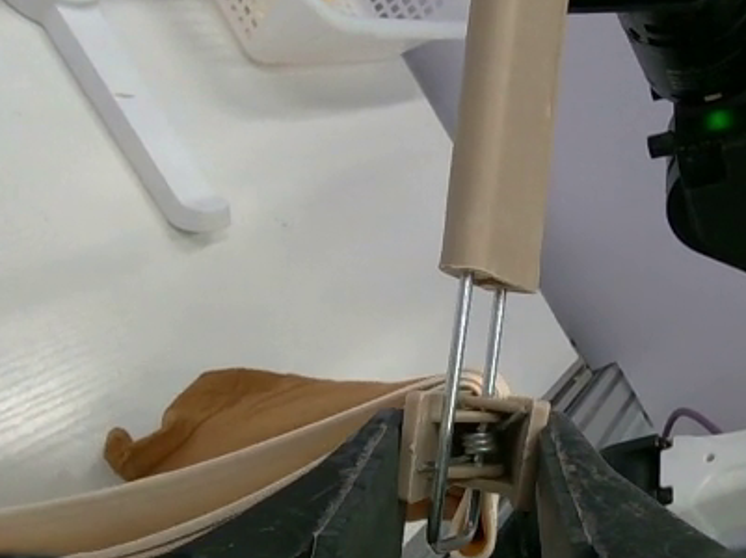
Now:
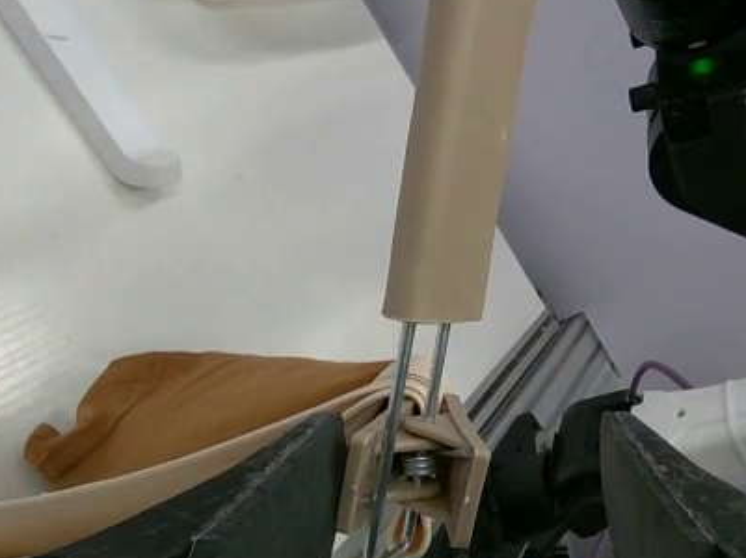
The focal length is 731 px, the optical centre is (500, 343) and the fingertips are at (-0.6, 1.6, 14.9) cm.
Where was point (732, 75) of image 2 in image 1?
[745, 125]
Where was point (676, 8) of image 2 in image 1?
[691, 56]
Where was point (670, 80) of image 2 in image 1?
[687, 130]
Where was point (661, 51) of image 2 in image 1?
[679, 104]
